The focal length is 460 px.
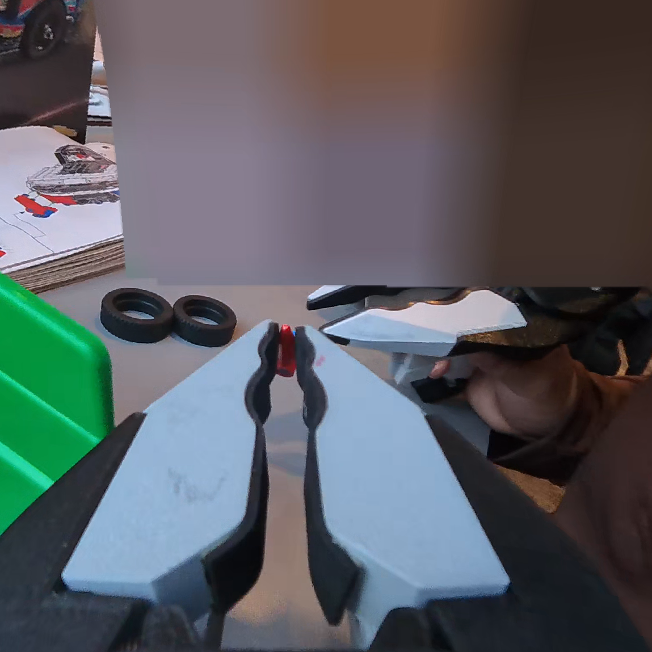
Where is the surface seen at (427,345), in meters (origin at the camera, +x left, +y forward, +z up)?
(-0.048, 0.225, -0.011)

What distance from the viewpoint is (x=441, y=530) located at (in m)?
0.070

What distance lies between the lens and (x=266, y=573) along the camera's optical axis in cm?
17.7

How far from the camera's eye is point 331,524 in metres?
0.070

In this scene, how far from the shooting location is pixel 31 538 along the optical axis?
6.3 cm

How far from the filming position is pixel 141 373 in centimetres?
24.9

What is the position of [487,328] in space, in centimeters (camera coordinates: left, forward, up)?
(-7.6, 22.8, -0.3)

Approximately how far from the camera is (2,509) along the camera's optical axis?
13.2cm

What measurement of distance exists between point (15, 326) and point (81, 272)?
21.4 centimetres

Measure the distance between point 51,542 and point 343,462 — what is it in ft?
0.161

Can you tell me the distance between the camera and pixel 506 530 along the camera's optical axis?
71mm

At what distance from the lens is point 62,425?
0.113 metres

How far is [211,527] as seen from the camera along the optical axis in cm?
6.8

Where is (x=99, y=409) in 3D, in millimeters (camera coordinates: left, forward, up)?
(57, 108, -21)
